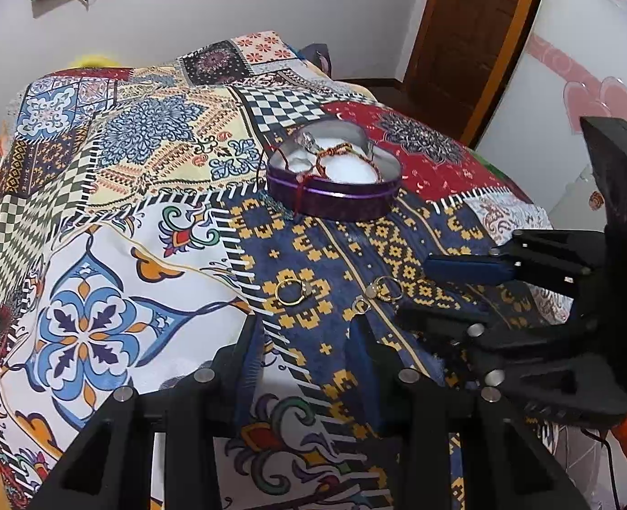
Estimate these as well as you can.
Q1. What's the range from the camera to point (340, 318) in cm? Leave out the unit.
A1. 15.8

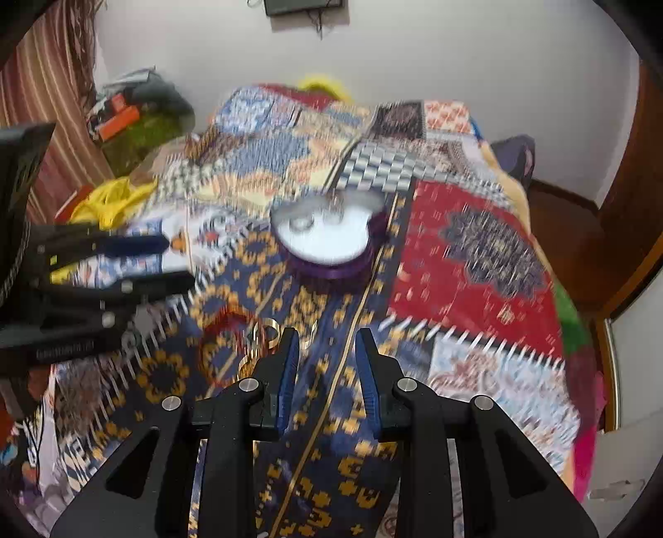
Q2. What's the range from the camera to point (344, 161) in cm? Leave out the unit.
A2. 30.4

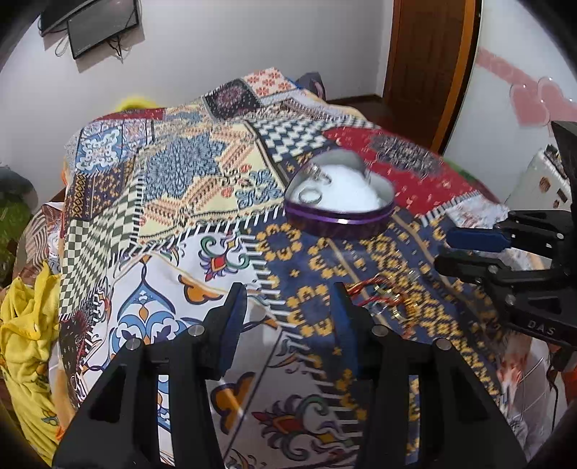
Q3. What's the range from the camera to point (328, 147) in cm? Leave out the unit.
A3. 27.6

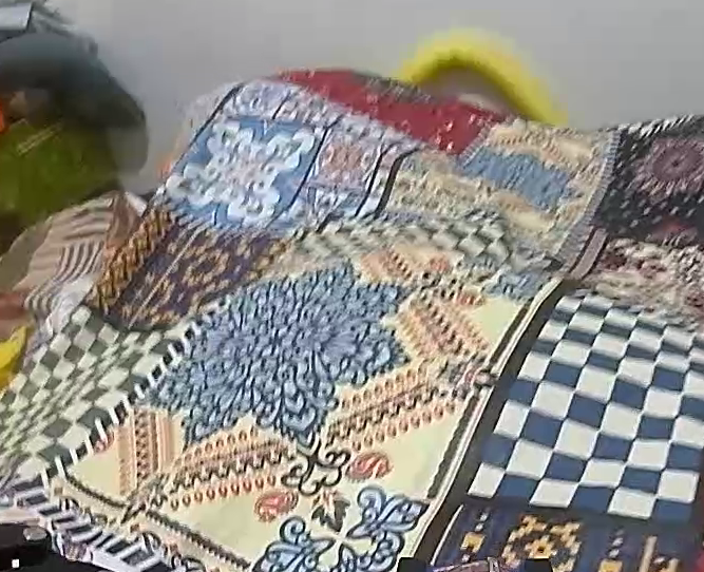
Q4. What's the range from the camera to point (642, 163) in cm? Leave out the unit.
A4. 60.5

